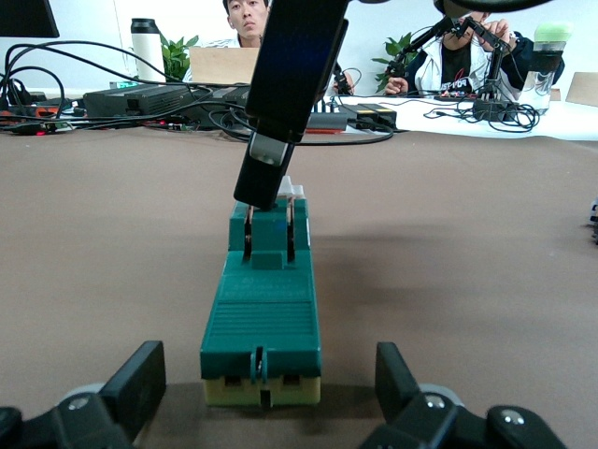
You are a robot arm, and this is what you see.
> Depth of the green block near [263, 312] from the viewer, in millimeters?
148
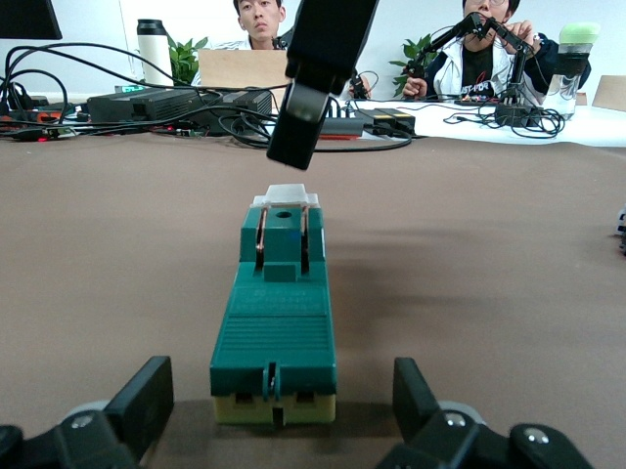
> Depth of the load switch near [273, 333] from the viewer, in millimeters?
144
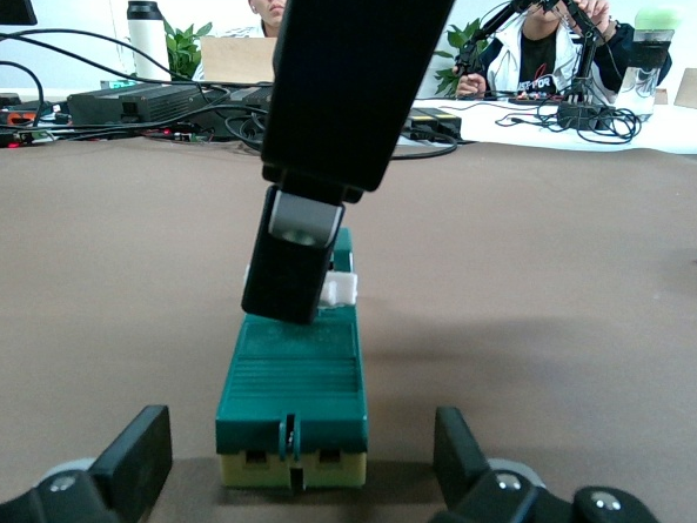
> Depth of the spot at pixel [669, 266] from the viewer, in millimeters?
296
